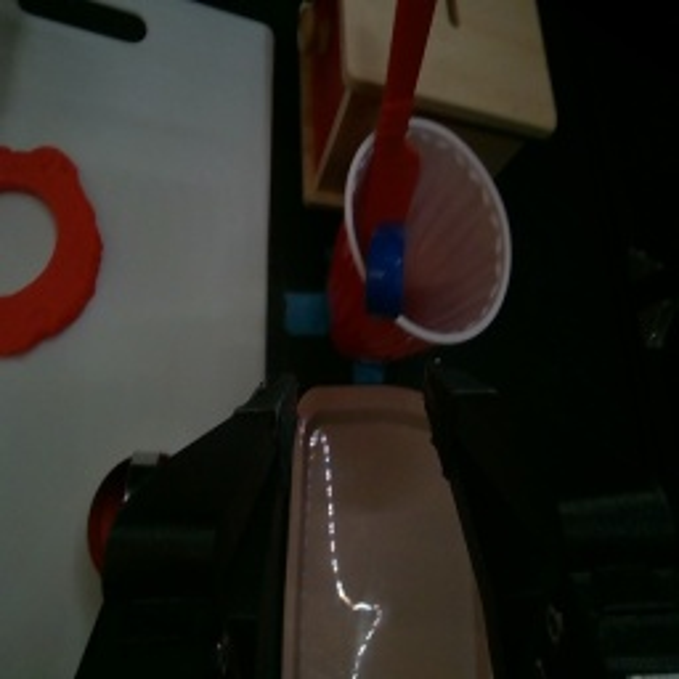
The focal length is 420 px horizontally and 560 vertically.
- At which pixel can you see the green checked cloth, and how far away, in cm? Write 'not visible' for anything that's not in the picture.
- not visible
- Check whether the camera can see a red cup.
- yes
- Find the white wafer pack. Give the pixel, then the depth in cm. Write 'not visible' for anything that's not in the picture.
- not visible
